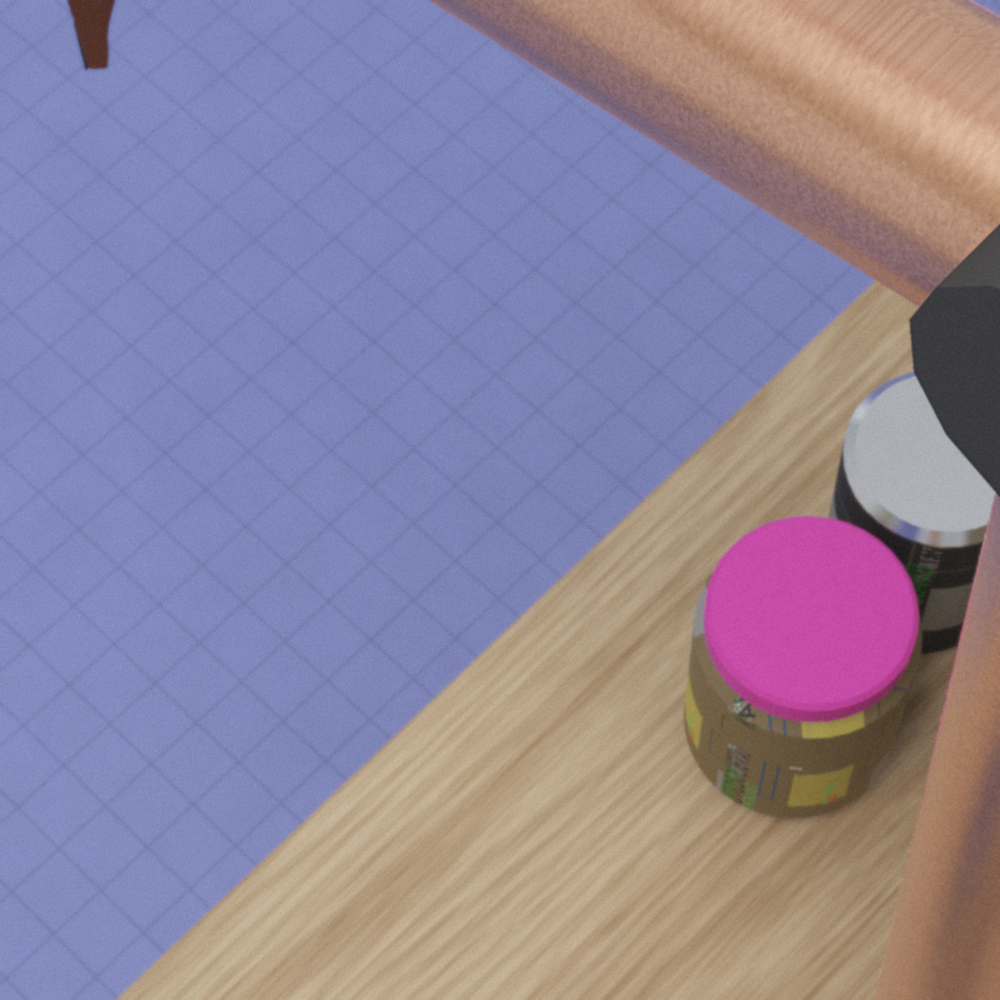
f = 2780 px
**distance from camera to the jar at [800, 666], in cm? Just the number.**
99.1

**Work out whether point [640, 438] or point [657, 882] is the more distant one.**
point [640, 438]

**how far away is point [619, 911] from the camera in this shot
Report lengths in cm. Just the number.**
106.7

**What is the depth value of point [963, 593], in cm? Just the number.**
105.7

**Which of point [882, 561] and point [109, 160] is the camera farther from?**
point [109, 160]

